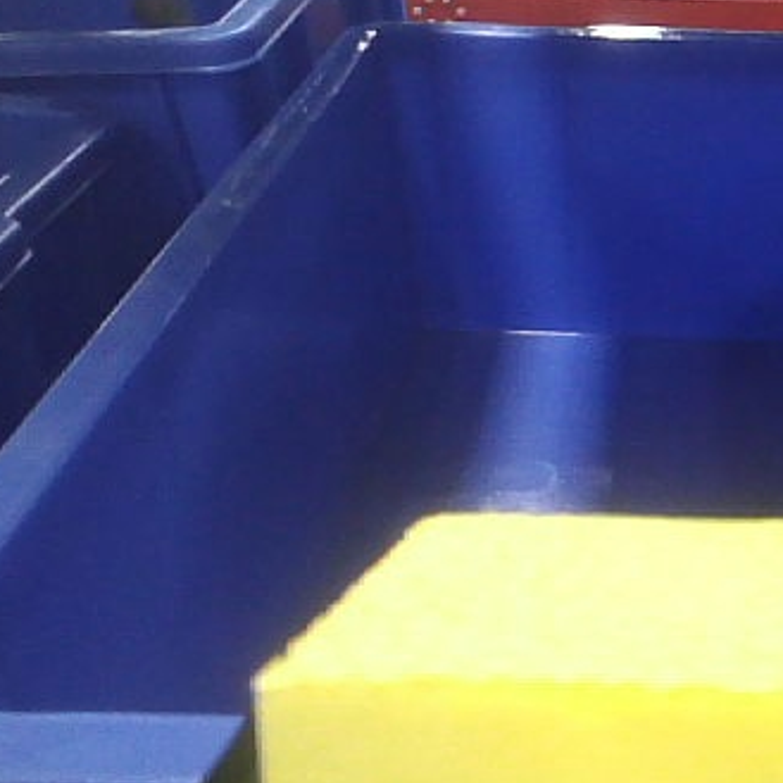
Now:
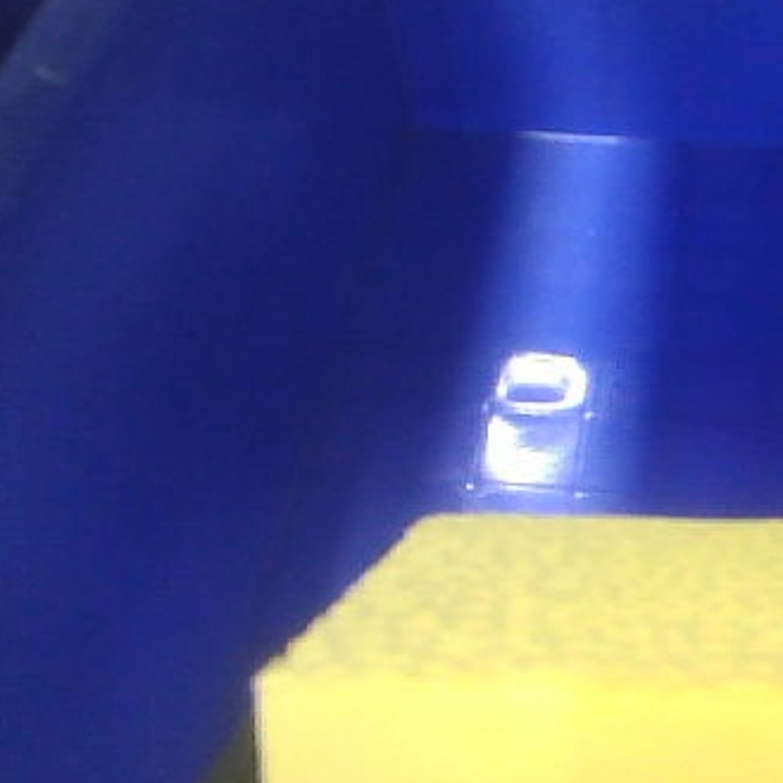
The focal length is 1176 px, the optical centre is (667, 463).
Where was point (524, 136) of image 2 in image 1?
[508, 333]
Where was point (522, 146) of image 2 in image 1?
[506, 339]
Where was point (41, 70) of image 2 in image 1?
[216, 211]
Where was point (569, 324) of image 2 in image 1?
[540, 447]
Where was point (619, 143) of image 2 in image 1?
[579, 336]
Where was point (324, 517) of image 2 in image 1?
[356, 563]
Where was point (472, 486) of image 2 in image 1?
hidden
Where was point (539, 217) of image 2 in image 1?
[518, 382]
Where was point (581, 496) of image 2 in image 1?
hidden
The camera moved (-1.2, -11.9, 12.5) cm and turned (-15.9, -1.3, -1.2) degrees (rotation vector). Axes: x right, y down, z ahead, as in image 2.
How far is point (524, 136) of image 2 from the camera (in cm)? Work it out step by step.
Match in image 1: (508, 333)
Lens distortion: small
With the camera's turn undone = (508, 333) rotated by (15.9, 1.3, 1.2) degrees = (531, -20)
Shift in y = -20 - 136 = -156 px
Pixels from centre = -20 - 463 = -483 px
Depth = (focal length * move down - pixels from centre * move ahead) / shift = (1176 * (-11.9) - (-483) * 12.5) / (-156) = (-13994.4 - (-6037.5)) / (-156) = -7956.9 / (-156) = 51.0 cm
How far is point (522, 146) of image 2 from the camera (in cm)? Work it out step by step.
Match in image 1: (506, 339)
Lens distortion: small
With the camera's turn undone = (506, 339) rotated by (15.9, 1.3, 1.2) degrees = (529, -13)
Shift in y = -13 - 146 = -159 px
Pixels from centre = -13 - 463 = -476 px
Depth = (focal length * move down - pixels from centre * move ahead) / shift = (1176 * (-11.9) - (-476) * 12.5) / (-159) = (-13994.4 - (-5950)) / (-159) = -8044.4 / (-159) = 50.6 cm
